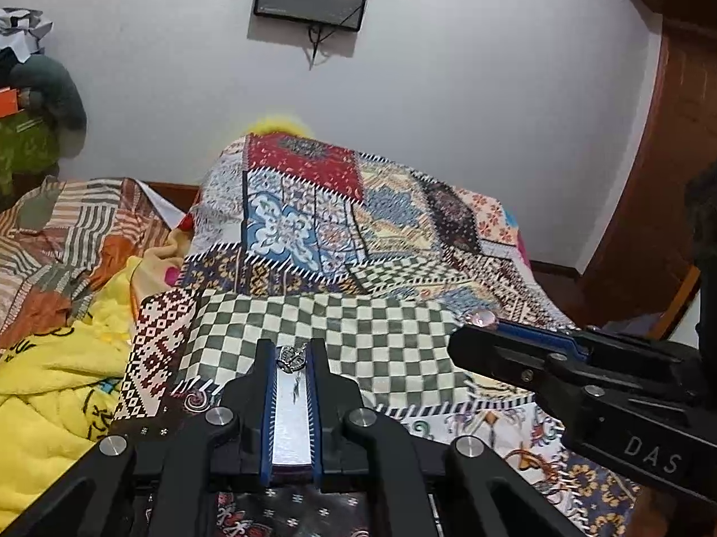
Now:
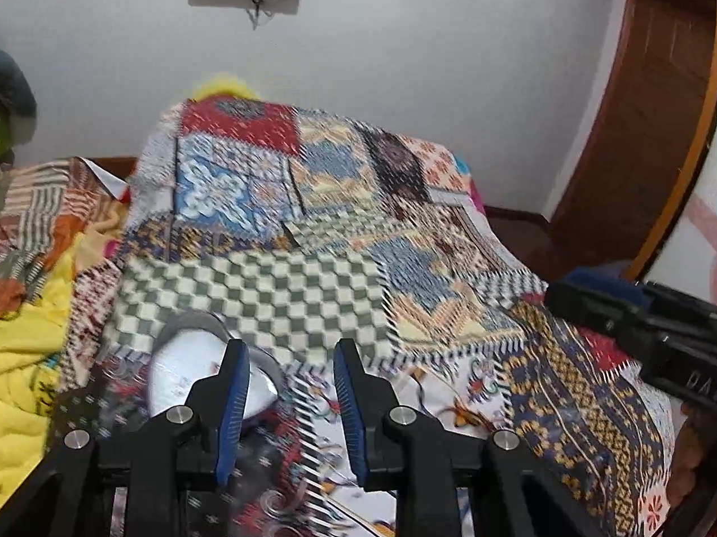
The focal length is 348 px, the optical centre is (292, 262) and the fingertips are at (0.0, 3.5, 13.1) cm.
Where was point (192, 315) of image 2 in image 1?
[276, 352]
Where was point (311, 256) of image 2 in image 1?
[391, 301]
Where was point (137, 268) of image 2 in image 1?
[216, 299]
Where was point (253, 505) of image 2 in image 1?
out of view
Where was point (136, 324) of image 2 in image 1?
[217, 357]
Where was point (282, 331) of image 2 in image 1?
[366, 374]
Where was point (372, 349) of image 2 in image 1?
[451, 395]
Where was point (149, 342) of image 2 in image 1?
[233, 377]
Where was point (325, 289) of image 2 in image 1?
[406, 335]
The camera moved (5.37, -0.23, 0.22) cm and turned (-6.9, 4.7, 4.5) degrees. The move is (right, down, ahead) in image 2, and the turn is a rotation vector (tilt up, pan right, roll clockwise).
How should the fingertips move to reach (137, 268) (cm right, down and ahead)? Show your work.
In image 1: (216, 299)
Lens distortion: too large to triangulate
Depth by eye ≈ 31.1 cm
Right of the camera ≈ -14.9 cm
Down from the camera ≈ 0.6 cm
Offset = (right, down, depth) − fingertips = (-14.9, 0.6, 31.1) − (0.0, 3.5, 13.1) = (-14.9, -2.9, 18.0) cm
Between the fingers? no
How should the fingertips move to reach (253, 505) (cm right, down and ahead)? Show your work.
In image 1: out of view, so can't triangulate
Depth by eye ≈ 18.1 cm
Right of the camera ≈ -2.5 cm
Down from the camera ≈ 15.5 cm
Offset = (right, down, depth) − fingertips = (-2.5, 15.5, 18.1) − (0.0, 3.5, 13.1) = (-2.5, 12.0, 5.0) cm
Between the fingers? no
